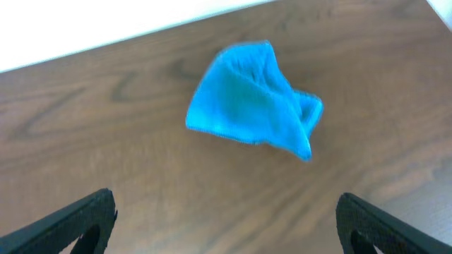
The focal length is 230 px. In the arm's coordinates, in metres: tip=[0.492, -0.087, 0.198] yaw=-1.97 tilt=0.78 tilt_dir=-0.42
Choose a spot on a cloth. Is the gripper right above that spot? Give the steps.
Cloth: pixel (247, 109)
Where the gripper would land: (222, 209)
Error right in the image ≈ 0.029 m
Error up in the image ≈ 0.113 m
Image right, in the arm's axes = (cos(yaw), sin(yaw)) = (cos(-1.97), sin(-1.97)) = (-0.389, -0.921)
Image up, in the arm's axes = (-sin(yaw), cos(yaw)) = (0.921, -0.389)
Move = error right × image right + error up × image up = 0.029 × (-0.389, -0.921) + 0.113 × (0.921, -0.389) = (0.093, -0.071) m
Goal = tip + move = (0.492, -0.087) + (0.093, -0.071) = (0.585, -0.158) m
Length of the move = √(0.093² + (-0.071)²) = 0.117 m
Lined up (within 0.02 m)? 0.117 ≥ 0.02, so no
